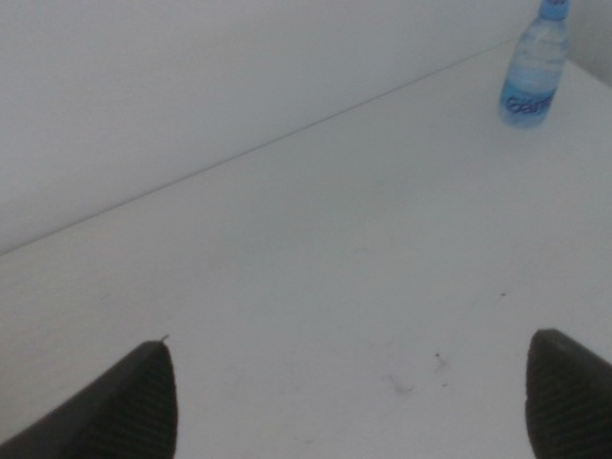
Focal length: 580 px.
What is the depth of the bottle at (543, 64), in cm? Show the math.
Real size ≈ 5.9 cm
Edge pixels: (514, 54), (561, 70)
Apparent size = √((561 - 514)² + (70 - 54)²) = 50 px
Distance from the camera = focal length × real size / apparent size = 580 × 5.9 / 50 = 68.4 cm
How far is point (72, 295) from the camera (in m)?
0.60
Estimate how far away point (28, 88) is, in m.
0.53
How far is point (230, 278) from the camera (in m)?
0.61
